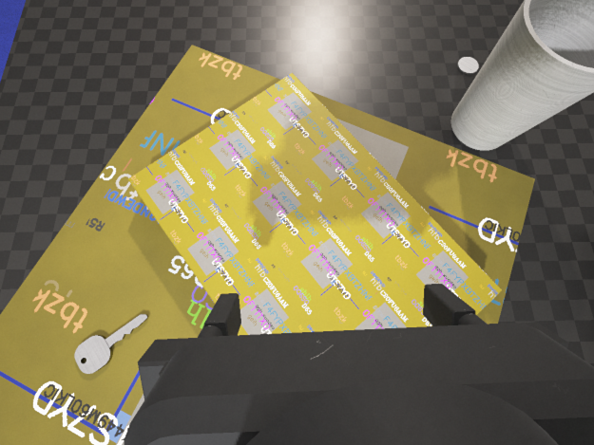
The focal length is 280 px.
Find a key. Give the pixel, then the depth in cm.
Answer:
(103,347), 19.6 cm

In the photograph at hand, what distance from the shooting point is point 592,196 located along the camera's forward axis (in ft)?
0.77

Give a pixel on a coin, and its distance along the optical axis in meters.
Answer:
[468,65], 0.268 meters

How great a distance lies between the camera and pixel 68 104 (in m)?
0.25

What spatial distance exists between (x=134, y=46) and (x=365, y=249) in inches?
11.22

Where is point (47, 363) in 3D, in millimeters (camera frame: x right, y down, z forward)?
(-173, 98, 195)

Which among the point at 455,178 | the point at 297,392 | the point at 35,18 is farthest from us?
the point at 35,18

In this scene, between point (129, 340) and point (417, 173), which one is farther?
point (417, 173)

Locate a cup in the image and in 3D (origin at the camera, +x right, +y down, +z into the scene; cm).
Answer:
(532, 71), at (13.6, -8.7, 16.6)

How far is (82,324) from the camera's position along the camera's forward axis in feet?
0.67

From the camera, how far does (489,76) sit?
19.4 cm

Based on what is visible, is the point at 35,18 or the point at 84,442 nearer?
the point at 84,442

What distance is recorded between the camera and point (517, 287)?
215 millimetres

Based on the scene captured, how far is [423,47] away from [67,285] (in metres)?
0.37

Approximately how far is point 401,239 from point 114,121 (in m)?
0.26

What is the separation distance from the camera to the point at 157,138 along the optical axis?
0.803ft

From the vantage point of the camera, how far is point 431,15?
0.942 ft

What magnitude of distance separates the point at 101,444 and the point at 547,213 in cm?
36.7

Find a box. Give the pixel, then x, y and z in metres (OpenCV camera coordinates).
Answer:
(302, 222), at (0.004, 0.000, 0.200)

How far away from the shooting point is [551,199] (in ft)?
0.77

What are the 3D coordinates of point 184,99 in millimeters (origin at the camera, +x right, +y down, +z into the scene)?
(-101, -111, 256)
